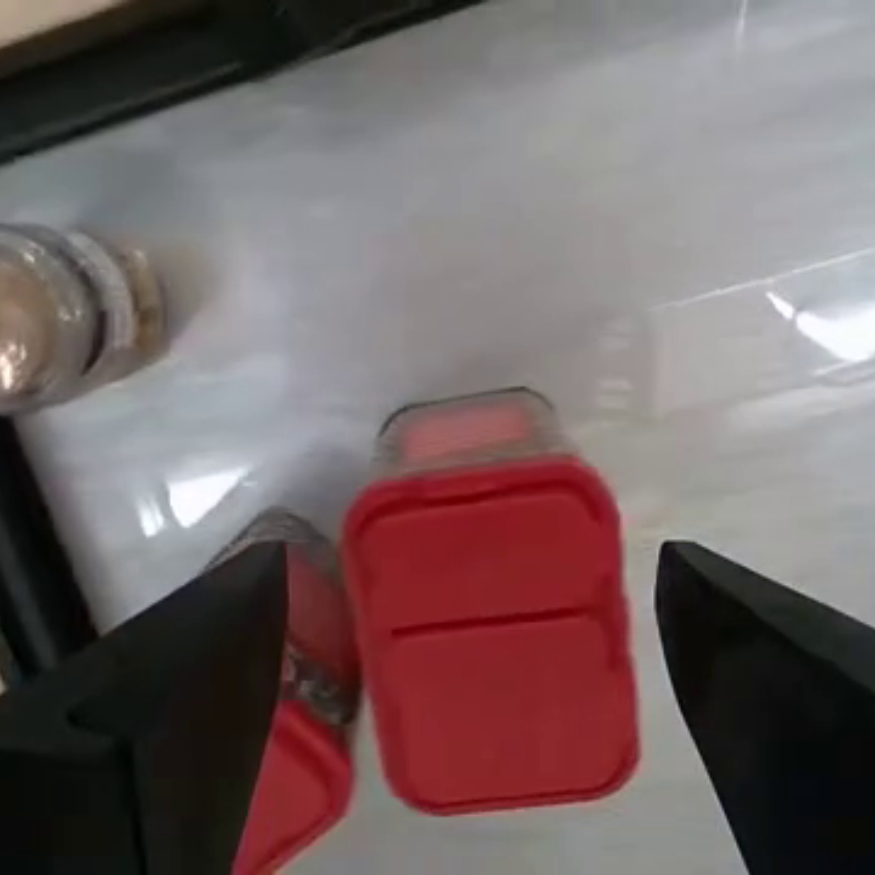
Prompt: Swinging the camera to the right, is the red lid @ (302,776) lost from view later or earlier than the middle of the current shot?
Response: earlier

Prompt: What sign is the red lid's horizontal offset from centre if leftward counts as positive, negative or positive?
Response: positive

